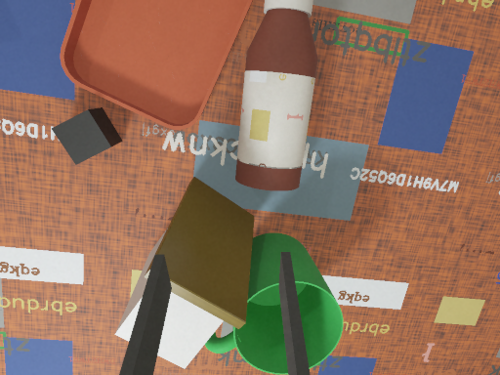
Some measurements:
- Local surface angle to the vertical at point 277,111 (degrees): 84
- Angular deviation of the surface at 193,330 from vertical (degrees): 90
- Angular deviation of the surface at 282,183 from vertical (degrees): 73
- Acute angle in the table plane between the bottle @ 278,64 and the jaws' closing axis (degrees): 84
